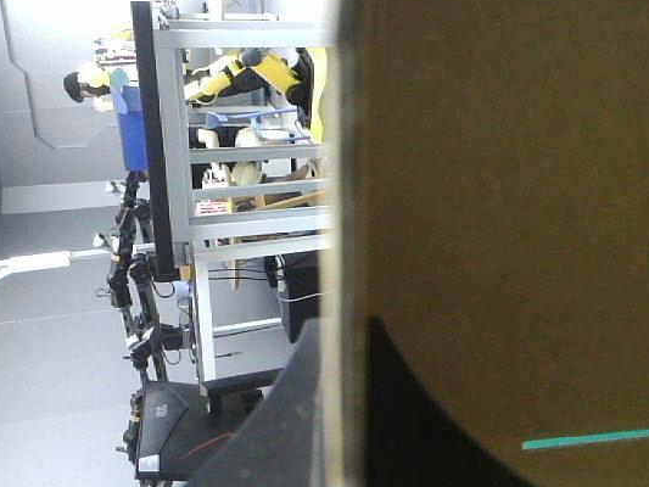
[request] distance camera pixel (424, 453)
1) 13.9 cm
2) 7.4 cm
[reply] 2)
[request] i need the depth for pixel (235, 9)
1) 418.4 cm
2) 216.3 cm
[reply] 1)
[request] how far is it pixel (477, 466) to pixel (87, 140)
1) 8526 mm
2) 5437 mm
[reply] 2)
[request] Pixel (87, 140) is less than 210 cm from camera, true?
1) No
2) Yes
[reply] 1)
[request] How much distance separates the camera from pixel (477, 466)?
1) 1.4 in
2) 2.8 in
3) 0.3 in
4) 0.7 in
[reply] 2)
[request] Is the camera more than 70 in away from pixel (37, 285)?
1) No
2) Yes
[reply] 2)
